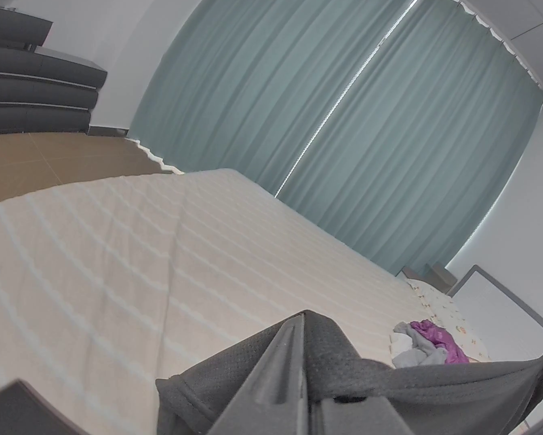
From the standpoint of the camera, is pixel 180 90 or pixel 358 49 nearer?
pixel 358 49

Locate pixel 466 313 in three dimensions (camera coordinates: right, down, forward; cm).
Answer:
(136.3, 71.6, 101.4)

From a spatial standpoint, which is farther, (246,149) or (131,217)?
(246,149)

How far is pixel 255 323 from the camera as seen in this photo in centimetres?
43.2

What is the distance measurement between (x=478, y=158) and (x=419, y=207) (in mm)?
720

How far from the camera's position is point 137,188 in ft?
1.98

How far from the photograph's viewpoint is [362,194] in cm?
153.2

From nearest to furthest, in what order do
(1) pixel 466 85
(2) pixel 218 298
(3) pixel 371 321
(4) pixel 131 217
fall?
(2) pixel 218 298
(4) pixel 131 217
(3) pixel 371 321
(1) pixel 466 85

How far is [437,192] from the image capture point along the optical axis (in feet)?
4.52

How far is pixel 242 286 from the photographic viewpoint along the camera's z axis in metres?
0.51

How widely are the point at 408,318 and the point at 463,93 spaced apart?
180.5cm

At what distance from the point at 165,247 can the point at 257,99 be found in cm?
145.1

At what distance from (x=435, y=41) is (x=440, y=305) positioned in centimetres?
204.4

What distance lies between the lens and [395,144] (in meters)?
1.37

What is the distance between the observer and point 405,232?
1.52 metres

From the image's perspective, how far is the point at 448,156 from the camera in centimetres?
128.0

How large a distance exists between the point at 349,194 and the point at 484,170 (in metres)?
1.29

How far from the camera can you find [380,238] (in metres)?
1.59

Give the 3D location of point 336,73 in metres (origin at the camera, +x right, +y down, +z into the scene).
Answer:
(0.457, -1.100, 1.341)

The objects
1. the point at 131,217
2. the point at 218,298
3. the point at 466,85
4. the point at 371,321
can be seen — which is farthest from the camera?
the point at 466,85

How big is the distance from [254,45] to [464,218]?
2.34 m

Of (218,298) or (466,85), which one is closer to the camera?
(218,298)

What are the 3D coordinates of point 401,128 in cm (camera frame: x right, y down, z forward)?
(97.3, -69.0, 132.9)
